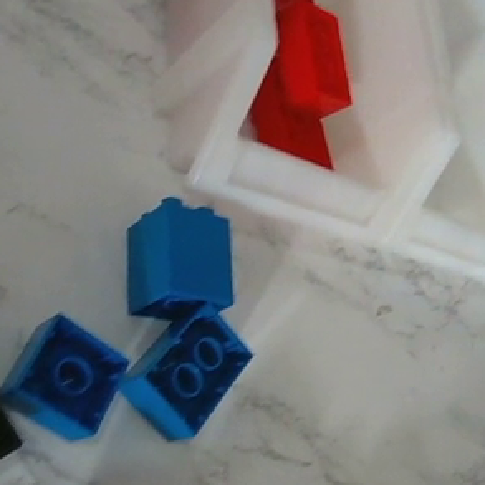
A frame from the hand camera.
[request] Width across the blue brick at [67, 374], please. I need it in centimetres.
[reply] 3.4 centimeters
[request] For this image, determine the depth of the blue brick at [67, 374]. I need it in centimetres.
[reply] 22.3 centimeters
